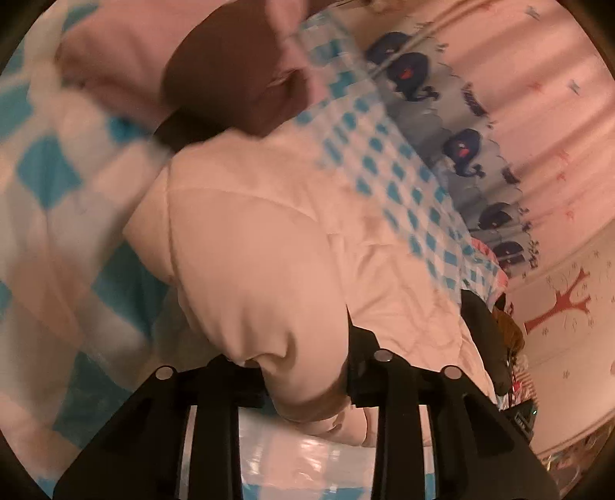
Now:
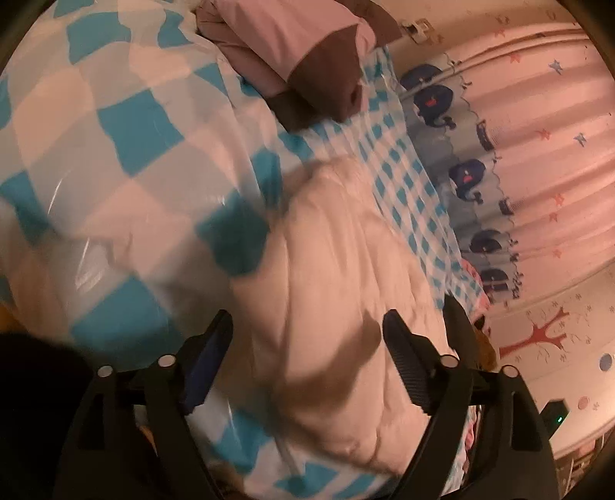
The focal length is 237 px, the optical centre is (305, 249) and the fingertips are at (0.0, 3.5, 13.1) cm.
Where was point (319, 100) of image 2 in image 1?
[213, 112]
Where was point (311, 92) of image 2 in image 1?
[198, 103]
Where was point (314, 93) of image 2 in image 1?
[202, 103]
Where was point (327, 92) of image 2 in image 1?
[217, 96]
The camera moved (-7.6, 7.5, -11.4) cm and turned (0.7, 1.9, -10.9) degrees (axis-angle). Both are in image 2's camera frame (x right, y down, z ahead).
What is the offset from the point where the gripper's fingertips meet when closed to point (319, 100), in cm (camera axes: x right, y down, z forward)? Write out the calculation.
Match in image 1: (213, 112)
Lens distortion: too large to triangulate
Estimated depth ≈ 26.1 cm
Right of the camera ≈ 1.7 cm
Down from the camera ≈ -19.1 cm
Offset = (right, down, depth) - fingertips = (1.7, -19.1, 26.1) - (0.0, 3.5, 13.1) = (1.7, -22.6, 13.0) cm
Is that point where the fingertips would close? no
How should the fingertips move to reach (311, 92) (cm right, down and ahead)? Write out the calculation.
Match in image 1: (198, 103)
Lens distortion: too large to triangulate
Estimated depth ≈ 25.2 cm
Right of the camera ≈ 0.8 cm
Down from the camera ≈ -19.9 cm
Offset = (right, down, depth) - fingertips = (0.8, -19.9, 25.2) - (0.0, 3.5, 13.1) = (0.8, -23.4, 12.1) cm
Is that point where the fingertips would close? no
